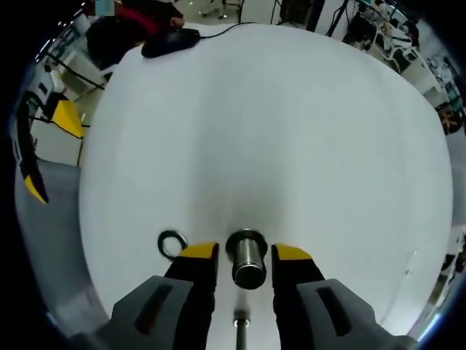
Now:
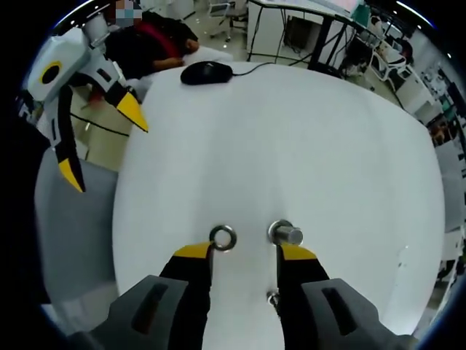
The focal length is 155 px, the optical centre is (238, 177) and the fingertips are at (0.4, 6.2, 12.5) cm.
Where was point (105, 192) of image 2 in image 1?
[73, 191]
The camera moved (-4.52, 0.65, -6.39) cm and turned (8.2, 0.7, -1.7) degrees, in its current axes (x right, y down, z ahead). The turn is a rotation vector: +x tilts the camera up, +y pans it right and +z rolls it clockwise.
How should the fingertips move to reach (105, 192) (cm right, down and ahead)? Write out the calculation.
In image 1: (73, 191)
Lens distortion: too large to triangulate
Depth ≈ 20.0 cm
Right of the camera ≈ -23.7 cm
Down from the camera ≈ 2.7 cm
Offset = (right, down, depth) - fingertips = (-23.7, 2.7, 20.0) - (0.4, 6.2, 12.5) = (-24.1, -3.5, 7.5) cm
Between the fingers? no
